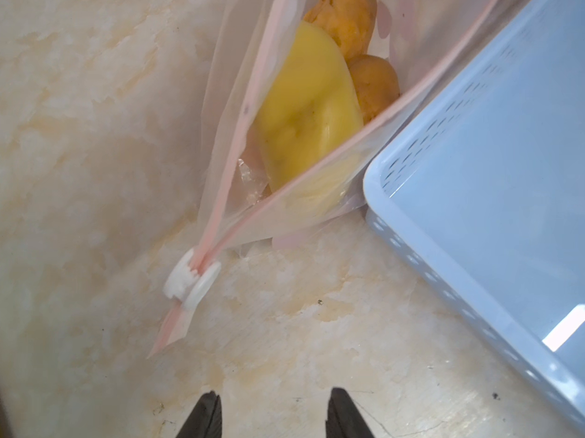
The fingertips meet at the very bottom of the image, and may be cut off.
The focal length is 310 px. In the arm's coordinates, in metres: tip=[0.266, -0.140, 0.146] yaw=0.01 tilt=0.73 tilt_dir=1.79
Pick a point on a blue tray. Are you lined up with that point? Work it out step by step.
Blue tray: at (540, 190)
Where the gripper would land, going straight down: (304, 355)
Error right in the image ≈ 0.171 m
Error up in the image ≈ 0.107 m
Image right, in the arm's axes = (cos(yaw), sin(yaw)) = (cos(0.01), sin(0.01)) = (1.000, 0.010)
Image up, in the arm's axes = (-sin(yaw), cos(yaw)) = (-0.010, 1.000)
Move = error right * image right + error up * image up = 0.171 * (1.000, 0.010) + 0.107 * (-0.010, 1.000) = (0.170, 0.109) m
Target = tip + move = (0.266, -0.140) + (0.170, 0.109) = (0.436, -0.031) m
Length of the move = sqrt(0.170^2 + 0.109^2) = 0.202 m
Lined up (within 0.02 m)? 0.202 >= 0.02, so no
